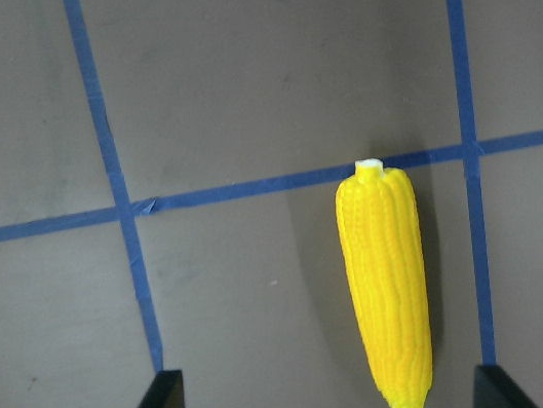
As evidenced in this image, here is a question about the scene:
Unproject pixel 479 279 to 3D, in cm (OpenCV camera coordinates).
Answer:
(14.7, 5.3, 33.1)

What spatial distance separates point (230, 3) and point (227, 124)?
75 mm

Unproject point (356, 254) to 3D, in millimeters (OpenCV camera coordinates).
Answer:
(52, 31, 289)

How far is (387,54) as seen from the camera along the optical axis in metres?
0.30

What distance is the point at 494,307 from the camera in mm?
335

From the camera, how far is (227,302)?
338mm

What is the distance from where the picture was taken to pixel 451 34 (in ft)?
0.98

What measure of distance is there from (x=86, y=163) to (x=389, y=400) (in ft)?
0.84

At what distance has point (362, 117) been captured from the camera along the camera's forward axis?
1.020ft

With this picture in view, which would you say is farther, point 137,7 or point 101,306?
point 101,306

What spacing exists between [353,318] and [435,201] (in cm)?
10.0

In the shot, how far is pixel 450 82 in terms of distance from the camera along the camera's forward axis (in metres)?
0.30

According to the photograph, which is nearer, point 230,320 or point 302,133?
point 302,133

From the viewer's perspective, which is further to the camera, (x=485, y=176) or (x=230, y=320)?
(x=230, y=320)

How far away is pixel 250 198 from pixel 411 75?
5.20 inches

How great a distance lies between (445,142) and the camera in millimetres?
313

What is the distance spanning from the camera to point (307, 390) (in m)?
0.35

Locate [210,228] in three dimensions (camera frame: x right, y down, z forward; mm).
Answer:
(-41, 17, 327)

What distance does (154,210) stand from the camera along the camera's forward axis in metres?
0.33

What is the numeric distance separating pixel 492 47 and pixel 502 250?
13.6 cm

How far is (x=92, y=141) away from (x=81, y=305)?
116 mm
